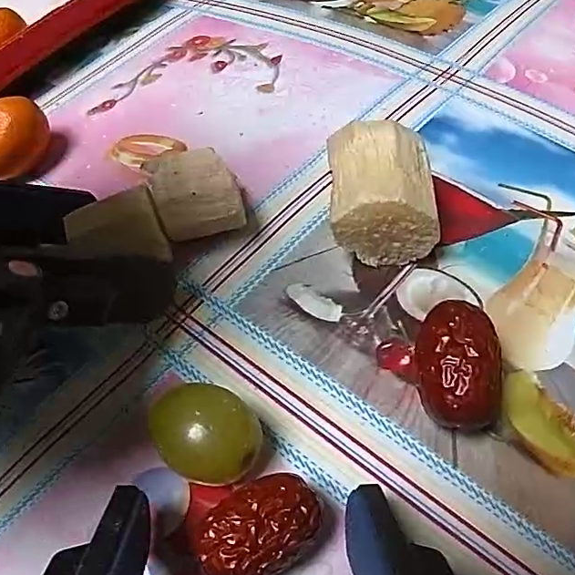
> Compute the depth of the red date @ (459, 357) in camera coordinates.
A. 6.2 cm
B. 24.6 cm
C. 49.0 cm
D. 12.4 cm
D
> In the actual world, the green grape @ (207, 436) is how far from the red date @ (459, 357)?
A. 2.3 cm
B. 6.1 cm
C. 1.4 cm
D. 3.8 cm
B
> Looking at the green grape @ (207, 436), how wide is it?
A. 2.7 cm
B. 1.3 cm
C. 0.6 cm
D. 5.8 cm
A
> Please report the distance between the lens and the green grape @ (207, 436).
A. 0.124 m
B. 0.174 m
A
